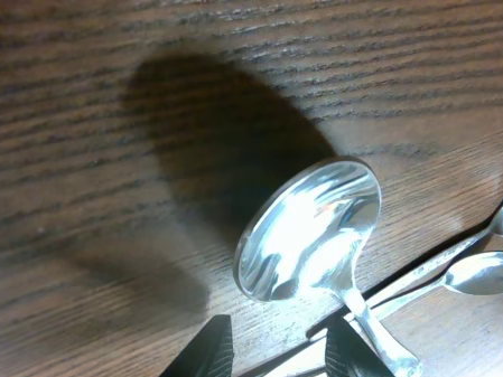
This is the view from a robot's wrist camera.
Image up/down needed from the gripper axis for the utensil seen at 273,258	up
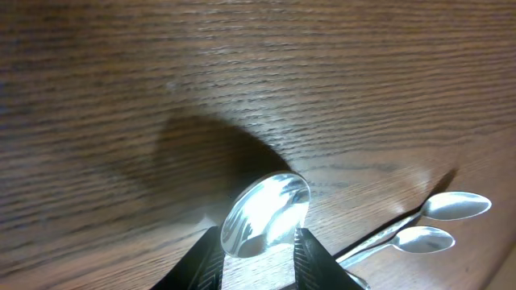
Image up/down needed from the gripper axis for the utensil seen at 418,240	down
